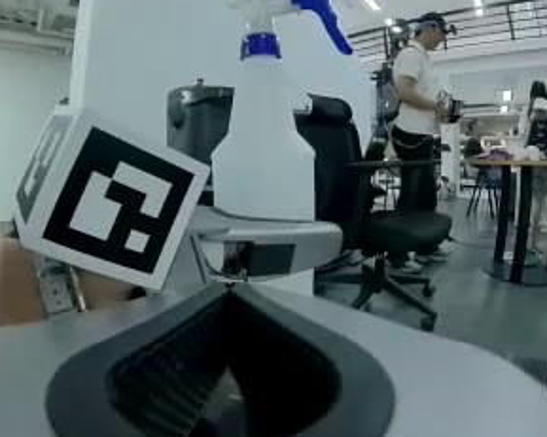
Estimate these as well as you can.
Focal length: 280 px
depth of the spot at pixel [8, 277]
116 mm.
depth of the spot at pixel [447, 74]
4374 mm.
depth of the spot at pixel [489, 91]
4091 mm.
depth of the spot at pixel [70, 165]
102 mm.
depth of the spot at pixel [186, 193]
133 mm.
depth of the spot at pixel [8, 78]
2442 mm.
